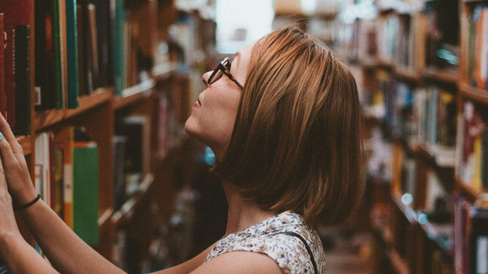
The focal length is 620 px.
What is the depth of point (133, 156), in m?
2.81
